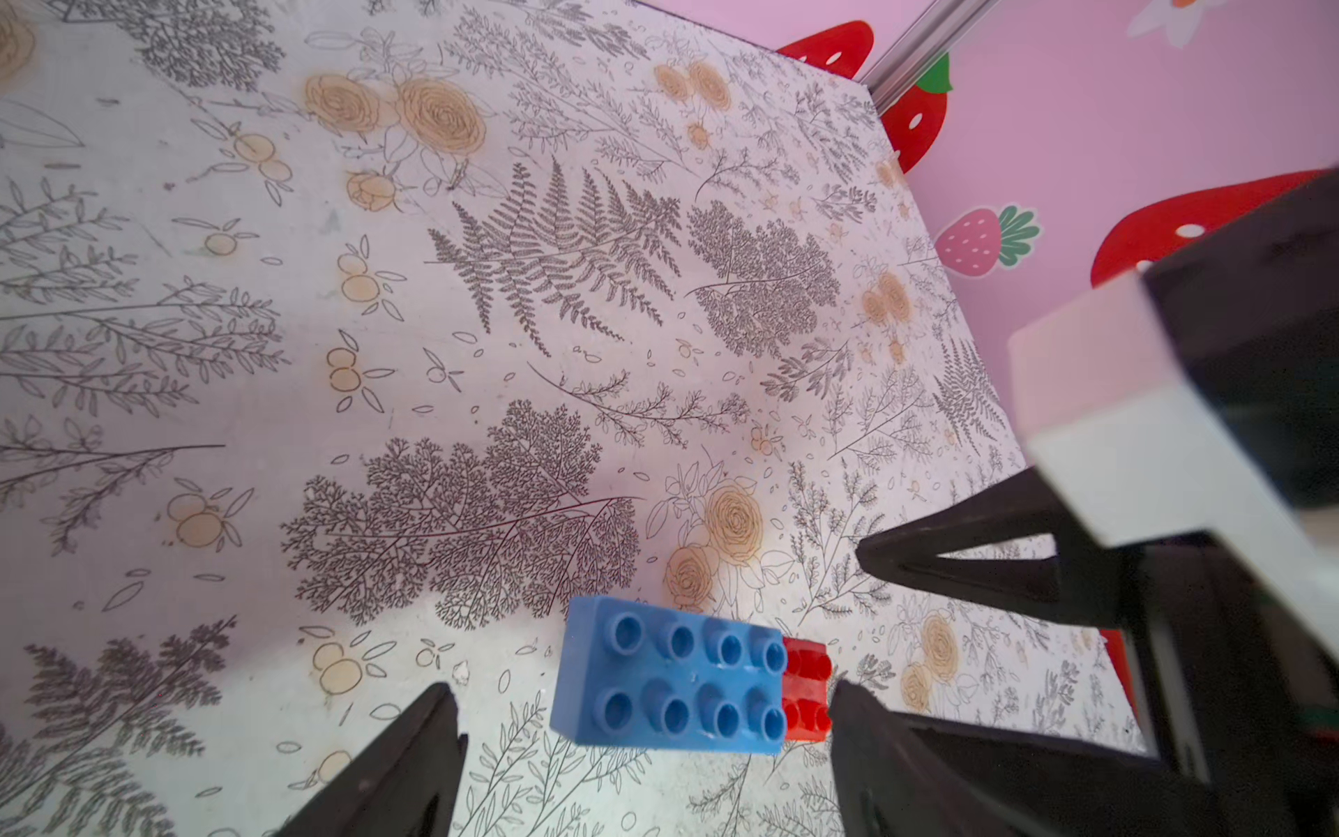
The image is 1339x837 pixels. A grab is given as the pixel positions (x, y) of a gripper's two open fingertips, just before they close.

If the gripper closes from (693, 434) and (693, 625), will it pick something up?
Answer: No

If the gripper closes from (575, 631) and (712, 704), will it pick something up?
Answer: No

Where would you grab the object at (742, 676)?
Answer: [[636, 778], [658, 575]]

